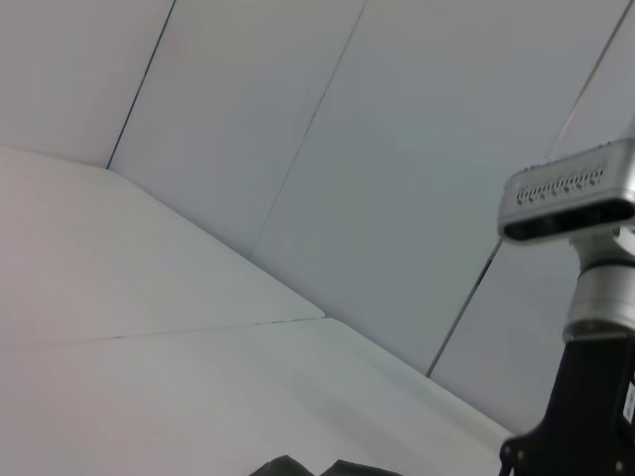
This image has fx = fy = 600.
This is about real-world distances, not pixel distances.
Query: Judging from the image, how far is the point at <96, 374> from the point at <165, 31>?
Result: 81.9 cm
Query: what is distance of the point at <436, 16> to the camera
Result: 91.3 cm
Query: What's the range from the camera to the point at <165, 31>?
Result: 114.1 cm
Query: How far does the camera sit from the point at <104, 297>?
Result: 64.7 cm
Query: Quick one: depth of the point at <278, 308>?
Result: 88.3 cm
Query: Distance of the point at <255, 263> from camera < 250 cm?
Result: yes
